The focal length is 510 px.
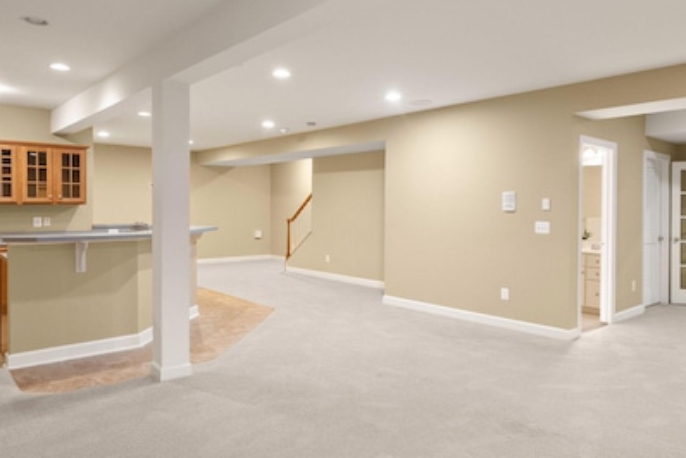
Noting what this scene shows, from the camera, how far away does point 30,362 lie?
14.9ft

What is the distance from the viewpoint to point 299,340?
17.2 feet

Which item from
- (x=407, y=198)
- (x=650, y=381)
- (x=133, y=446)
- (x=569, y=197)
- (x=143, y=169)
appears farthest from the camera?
(x=143, y=169)

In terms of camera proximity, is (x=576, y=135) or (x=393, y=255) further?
(x=393, y=255)

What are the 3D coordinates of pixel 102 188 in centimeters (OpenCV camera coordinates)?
(-479, -83, 1060)

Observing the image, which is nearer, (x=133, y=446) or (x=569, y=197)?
(x=133, y=446)

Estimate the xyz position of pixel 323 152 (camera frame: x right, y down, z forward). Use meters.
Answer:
(-0.32, -1.31, 8.70)

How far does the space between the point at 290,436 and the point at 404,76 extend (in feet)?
10.9

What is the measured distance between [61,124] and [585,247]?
6.91 meters

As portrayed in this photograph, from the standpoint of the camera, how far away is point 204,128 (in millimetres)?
8341

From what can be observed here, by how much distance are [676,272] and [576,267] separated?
308cm

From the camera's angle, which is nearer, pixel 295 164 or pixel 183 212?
pixel 183 212

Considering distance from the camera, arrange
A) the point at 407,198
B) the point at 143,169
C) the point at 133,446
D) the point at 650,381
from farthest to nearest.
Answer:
1. the point at 143,169
2. the point at 407,198
3. the point at 650,381
4. the point at 133,446

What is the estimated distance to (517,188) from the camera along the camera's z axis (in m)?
5.53

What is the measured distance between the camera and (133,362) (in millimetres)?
4589

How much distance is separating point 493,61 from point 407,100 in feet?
5.75

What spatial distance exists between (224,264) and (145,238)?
266 inches

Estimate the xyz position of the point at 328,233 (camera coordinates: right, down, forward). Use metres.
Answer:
(-0.25, 0.07, 9.61)

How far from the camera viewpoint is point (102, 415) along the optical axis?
344cm

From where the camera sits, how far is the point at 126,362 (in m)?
4.59

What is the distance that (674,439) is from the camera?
2929 millimetres

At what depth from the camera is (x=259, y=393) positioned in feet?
12.3

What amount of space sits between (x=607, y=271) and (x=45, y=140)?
289 inches
